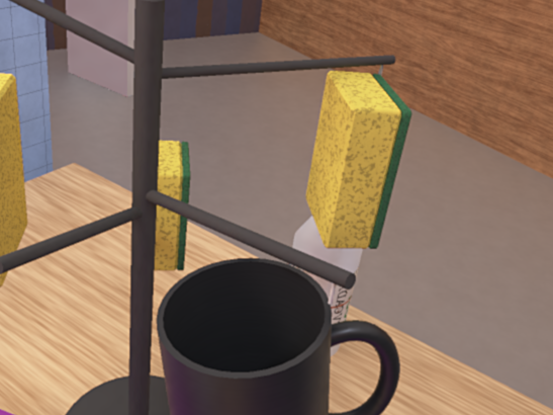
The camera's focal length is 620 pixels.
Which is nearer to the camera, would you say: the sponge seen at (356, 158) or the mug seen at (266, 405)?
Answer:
The mug
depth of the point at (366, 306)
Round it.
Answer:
191cm
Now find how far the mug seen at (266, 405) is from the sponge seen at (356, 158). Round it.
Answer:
17cm
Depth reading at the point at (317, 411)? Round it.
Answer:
29cm
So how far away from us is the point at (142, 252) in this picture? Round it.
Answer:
40cm
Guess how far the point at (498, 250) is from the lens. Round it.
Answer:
228cm
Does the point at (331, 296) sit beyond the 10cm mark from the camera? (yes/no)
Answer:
Yes
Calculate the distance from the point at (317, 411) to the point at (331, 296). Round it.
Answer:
5cm
